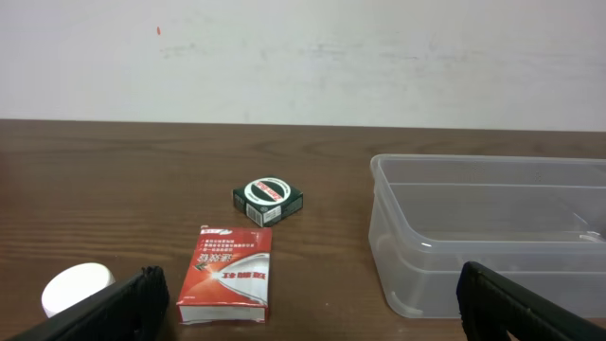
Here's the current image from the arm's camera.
Operator: Tell me if the spot at [587, 32] is nearer to the camera than 0.2 metres. Yes or no?
Robot: no
Operator: Depth to the spot at [302, 60], please.
Robot: 0.558 metres
Operator: From the camera's point of view, how much farther is the spot at [72, 29] than the spot at [208, 251]?
Robot: 0.234 metres
Operator: does the camera sit more than 1 metre from the spot at [79, 136]
Yes or no?
Robot: no
Operator: Find the distance between the spot at [553, 25] and the camera.
Robot: 0.550 metres
